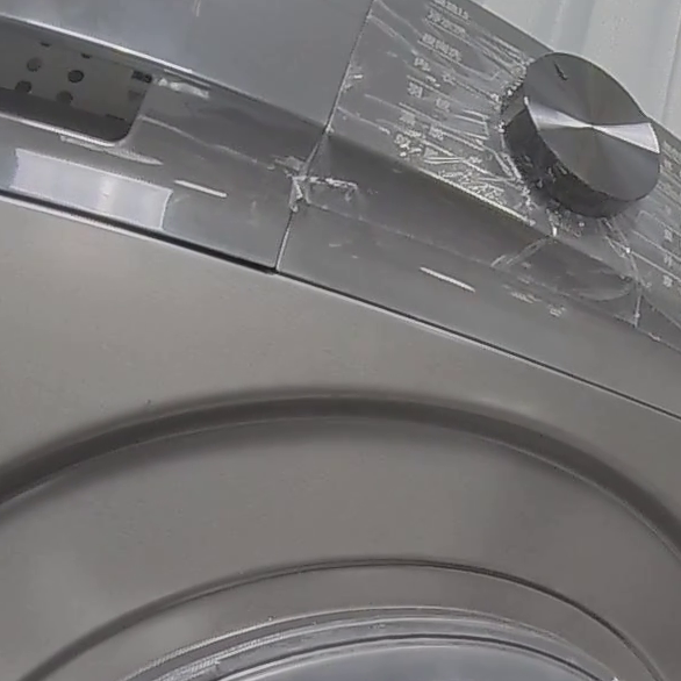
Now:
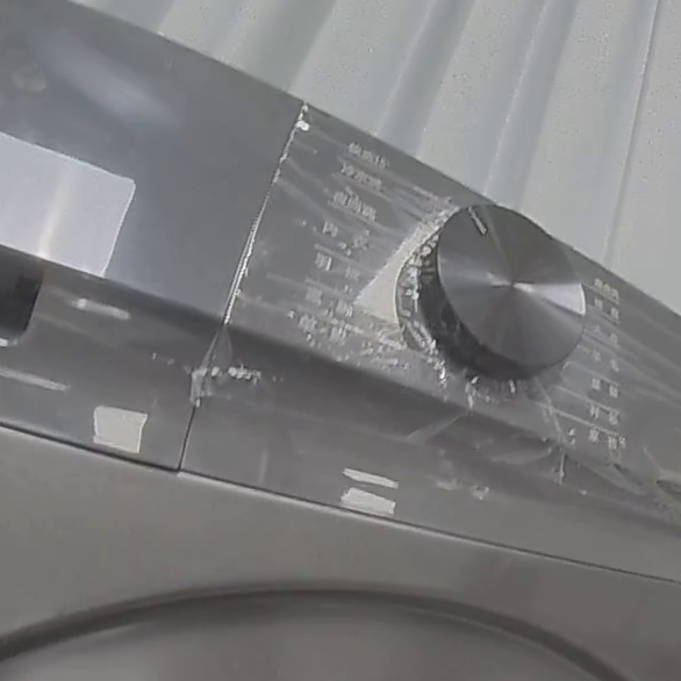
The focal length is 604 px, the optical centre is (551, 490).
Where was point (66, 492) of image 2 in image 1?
[161, 287]
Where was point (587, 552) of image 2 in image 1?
[660, 399]
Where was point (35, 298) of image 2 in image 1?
[138, 107]
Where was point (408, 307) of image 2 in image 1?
[494, 139]
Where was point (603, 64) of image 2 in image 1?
out of view
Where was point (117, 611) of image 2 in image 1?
[204, 413]
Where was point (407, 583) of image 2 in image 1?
[490, 407]
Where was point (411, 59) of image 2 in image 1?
out of view
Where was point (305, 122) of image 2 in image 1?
out of view
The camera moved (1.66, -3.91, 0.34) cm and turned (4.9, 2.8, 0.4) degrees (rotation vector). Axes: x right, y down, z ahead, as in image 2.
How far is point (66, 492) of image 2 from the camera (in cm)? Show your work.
In image 1: (161, 287)
Lens distortion: too large to triangulate
Depth by eye ≈ 12.5 cm
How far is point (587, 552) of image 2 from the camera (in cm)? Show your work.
In image 1: (660, 399)
Lens distortion: small
With the camera's turn undone = (660, 399) rotated by (-4.9, -2.8, -0.4) degrees = (628, 451)
Shift in y = 451 − 552 = -101 px
Pixels from centre = 451 − 490 = -39 px
Depth = (focal length × move down − pixels from centre × move ahead) ÷ shift = (604 × (-3.91) − (-39) × 0.34) ÷ (-101) = (-2361.64 − (-13.26)) ÷ (-101) = -2348.38 ÷ (-101) = 23.3 cm
